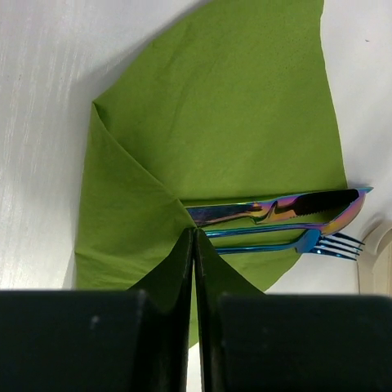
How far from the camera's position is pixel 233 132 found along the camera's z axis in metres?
0.166

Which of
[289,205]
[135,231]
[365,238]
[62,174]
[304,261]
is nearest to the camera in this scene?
[62,174]

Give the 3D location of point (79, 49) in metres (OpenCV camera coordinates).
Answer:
(-0.042, -0.053, 0.116)

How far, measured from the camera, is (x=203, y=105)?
149 mm

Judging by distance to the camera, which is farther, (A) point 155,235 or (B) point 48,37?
(A) point 155,235

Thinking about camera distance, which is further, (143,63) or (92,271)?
(92,271)

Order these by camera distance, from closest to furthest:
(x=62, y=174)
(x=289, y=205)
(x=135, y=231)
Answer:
1. (x=62, y=174)
2. (x=135, y=231)
3. (x=289, y=205)

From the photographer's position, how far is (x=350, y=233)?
27.6cm

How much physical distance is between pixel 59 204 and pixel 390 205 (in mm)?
277

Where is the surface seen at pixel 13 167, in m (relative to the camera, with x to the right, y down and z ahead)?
(-0.071, -0.011, 0.125)

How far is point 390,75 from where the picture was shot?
7.84 inches

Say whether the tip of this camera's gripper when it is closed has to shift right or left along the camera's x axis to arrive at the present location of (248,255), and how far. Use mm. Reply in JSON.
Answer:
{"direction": "right", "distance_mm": 38}

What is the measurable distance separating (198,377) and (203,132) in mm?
111

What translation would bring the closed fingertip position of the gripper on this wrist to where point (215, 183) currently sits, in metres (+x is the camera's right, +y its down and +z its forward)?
(0.012, -0.026, 0.028)

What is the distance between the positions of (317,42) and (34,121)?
0.138 m

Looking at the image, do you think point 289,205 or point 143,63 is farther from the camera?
point 289,205

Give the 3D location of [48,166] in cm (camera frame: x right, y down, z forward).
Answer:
(-6.0, -1.2, 13.1)

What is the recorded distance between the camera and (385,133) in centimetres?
22.7

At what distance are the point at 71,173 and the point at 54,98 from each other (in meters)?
0.032

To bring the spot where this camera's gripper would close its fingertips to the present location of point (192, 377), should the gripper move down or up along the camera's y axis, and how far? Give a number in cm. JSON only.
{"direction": "down", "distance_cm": 4.2}

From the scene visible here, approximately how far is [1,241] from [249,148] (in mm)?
128

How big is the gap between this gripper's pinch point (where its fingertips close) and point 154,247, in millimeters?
29

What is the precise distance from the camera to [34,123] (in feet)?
0.396

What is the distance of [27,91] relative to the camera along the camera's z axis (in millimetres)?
115

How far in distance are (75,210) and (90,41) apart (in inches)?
2.82

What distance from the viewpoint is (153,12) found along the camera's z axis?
0.396 feet

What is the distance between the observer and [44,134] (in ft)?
0.408
